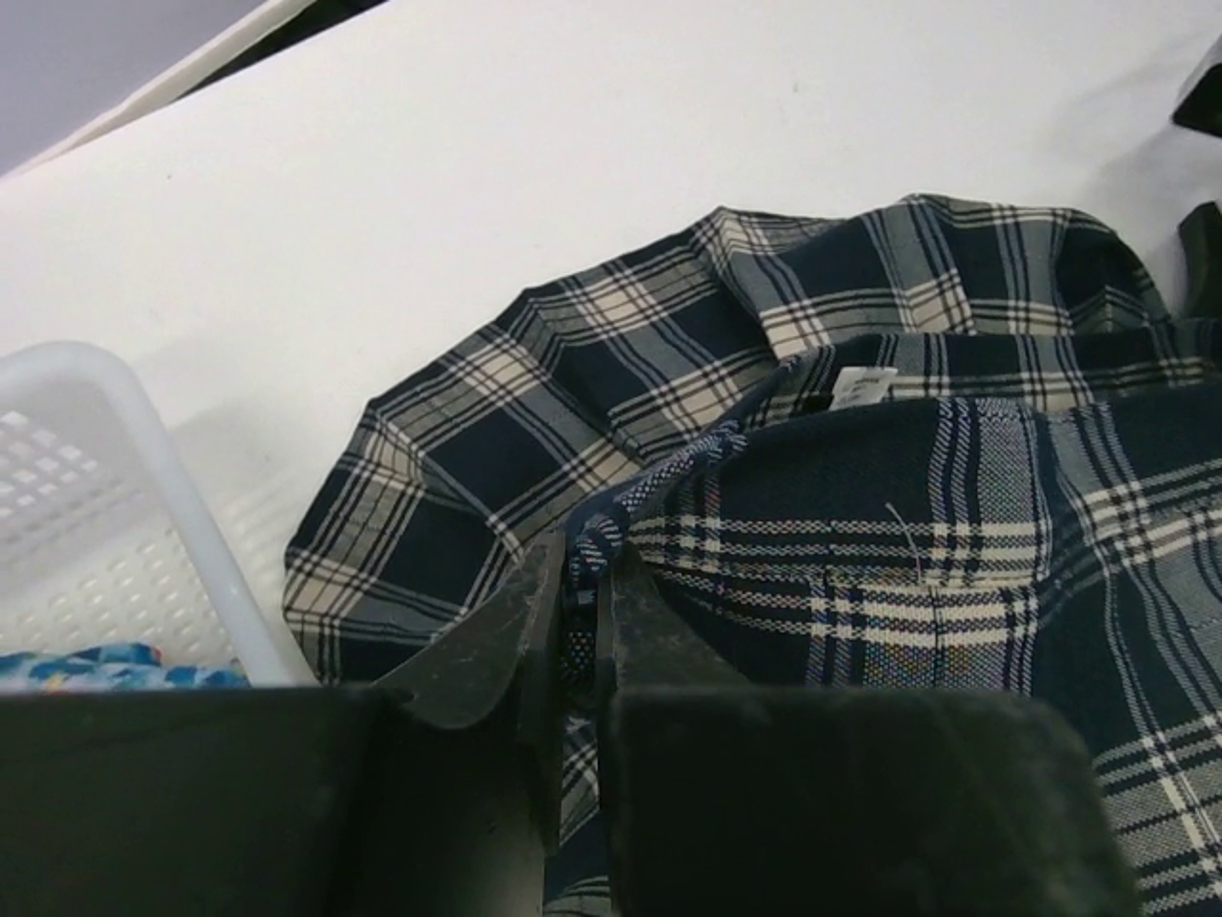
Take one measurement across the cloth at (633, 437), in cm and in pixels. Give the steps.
Physical size ~ 37.6 cm
Endpoints: (356, 431), (1138, 450)
Apparent size = sqrt((1138 - 356)**2 + (450 - 431)**2) = 782 px
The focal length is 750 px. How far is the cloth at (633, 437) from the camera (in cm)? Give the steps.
Distance from the camera = focal length * physical size / apparent size = 750 * 37.6 / 782 = 36.1 cm
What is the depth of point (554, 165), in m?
0.43
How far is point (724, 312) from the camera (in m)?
0.39
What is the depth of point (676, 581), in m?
0.14
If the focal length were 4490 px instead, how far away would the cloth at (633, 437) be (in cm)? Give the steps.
Distance from the camera = focal length * physical size / apparent size = 4490 * 37.6 / 782 = 215.9 cm
